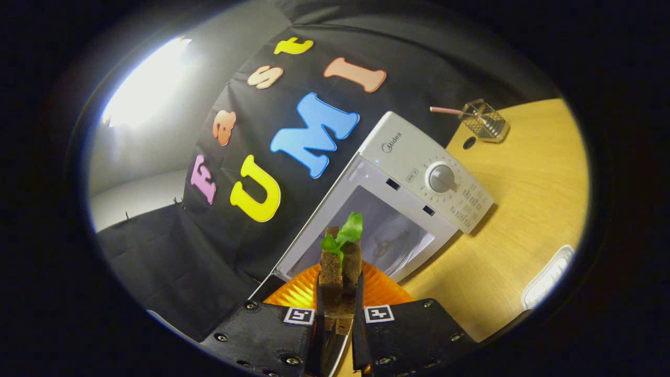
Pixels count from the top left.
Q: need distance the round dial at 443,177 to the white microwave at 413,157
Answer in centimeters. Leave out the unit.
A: 5.1
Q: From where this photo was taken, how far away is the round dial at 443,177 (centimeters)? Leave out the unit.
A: 19.7
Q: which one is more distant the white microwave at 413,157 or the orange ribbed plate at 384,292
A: white microwave
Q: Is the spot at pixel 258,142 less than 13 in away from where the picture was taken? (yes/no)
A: no
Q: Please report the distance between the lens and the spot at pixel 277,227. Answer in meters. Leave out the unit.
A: 0.811
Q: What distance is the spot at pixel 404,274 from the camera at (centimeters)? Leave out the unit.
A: 30.2
